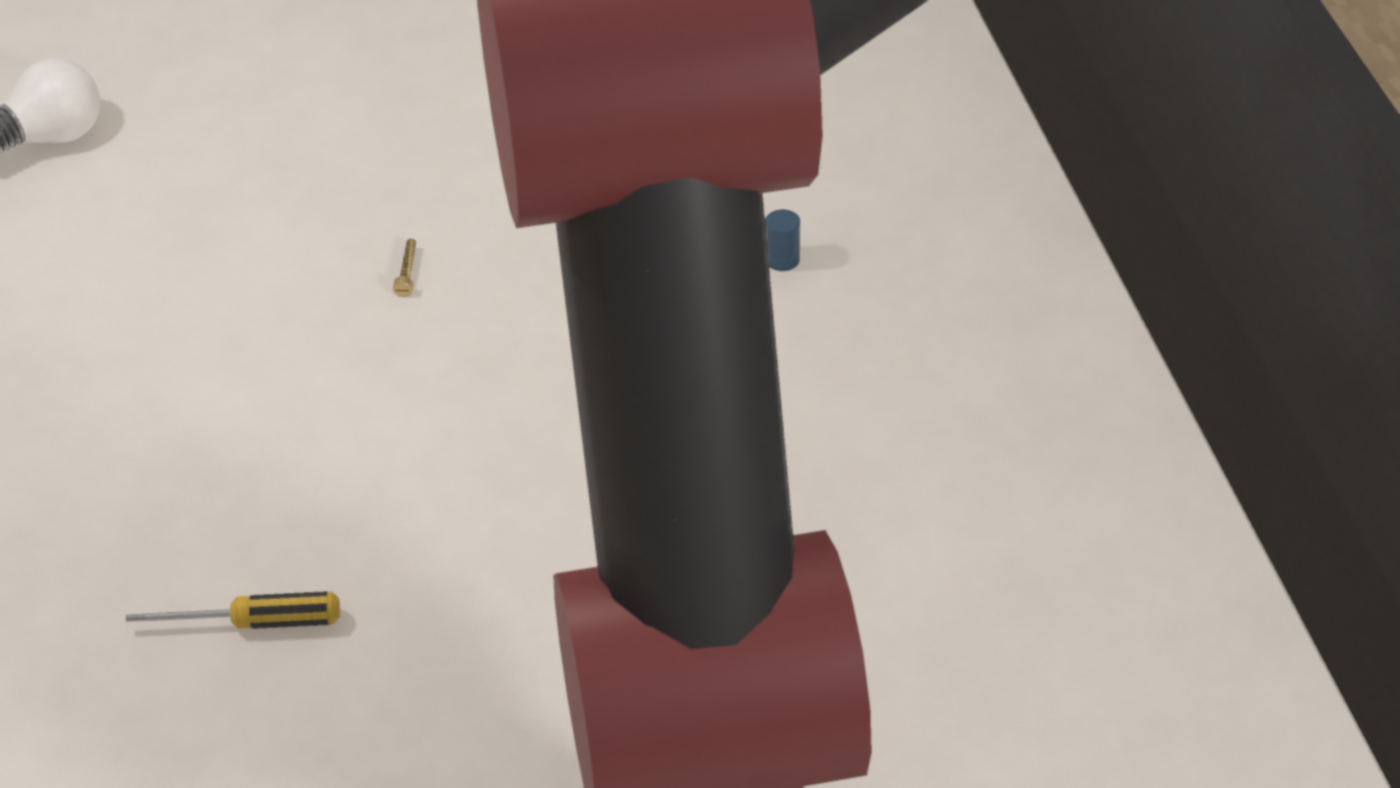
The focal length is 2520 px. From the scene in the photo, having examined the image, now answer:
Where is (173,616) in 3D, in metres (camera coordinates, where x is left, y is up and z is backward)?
(0.262, -0.111, -1.254)

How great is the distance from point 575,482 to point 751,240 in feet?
1.425

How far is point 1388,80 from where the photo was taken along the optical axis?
105.91 inches

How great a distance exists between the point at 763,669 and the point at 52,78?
742 millimetres

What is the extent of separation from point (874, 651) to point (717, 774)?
29.1 cm

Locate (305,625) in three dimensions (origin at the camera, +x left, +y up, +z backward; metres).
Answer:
(0.196, -0.115, -1.253)

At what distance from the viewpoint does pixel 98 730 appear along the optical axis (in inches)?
47.94

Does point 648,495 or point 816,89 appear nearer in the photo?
point 816,89

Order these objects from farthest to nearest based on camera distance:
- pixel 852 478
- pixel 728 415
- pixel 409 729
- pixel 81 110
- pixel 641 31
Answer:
1. pixel 81 110
2. pixel 852 478
3. pixel 409 729
4. pixel 728 415
5. pixel 641 31

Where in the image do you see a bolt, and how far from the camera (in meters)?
(404, 279), 1.425 meters

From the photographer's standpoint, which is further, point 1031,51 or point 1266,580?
point 1031,51

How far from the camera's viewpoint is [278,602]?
1251 mm

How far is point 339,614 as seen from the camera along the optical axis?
1.259 metres

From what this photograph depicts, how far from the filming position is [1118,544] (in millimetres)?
1290

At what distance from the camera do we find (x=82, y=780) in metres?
1.197

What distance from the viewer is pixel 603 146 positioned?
34.13 inches

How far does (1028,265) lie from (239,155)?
478 mm

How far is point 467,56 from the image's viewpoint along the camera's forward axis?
1.587 meters
